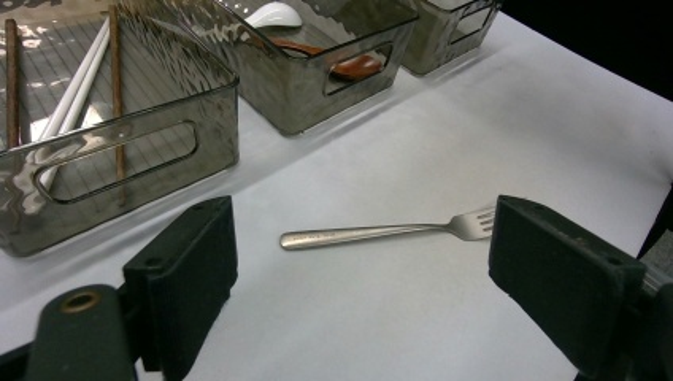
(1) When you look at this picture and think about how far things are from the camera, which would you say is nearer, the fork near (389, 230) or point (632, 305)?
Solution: Point (632, 305)
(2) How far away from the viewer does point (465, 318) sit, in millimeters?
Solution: Approx. 227 mm
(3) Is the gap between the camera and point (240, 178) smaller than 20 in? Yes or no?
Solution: Yes
